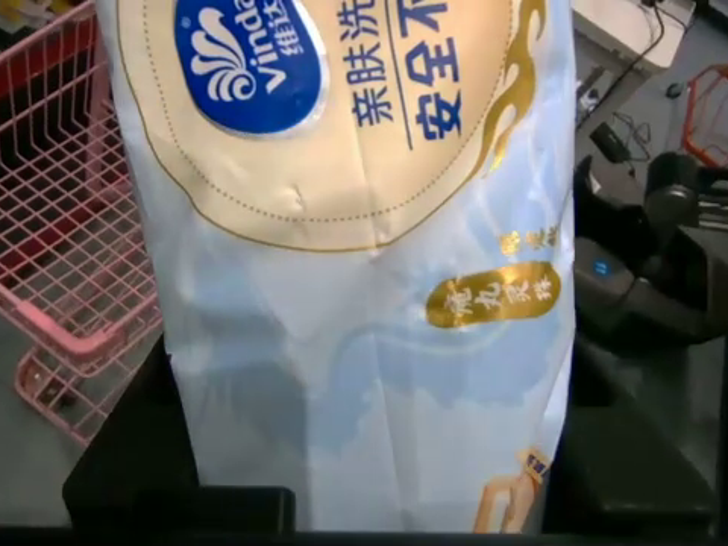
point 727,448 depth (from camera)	5 ft.
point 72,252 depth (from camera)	4 ft.
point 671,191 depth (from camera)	4 ft.
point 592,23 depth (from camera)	3 ft.
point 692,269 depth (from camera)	5 ft.
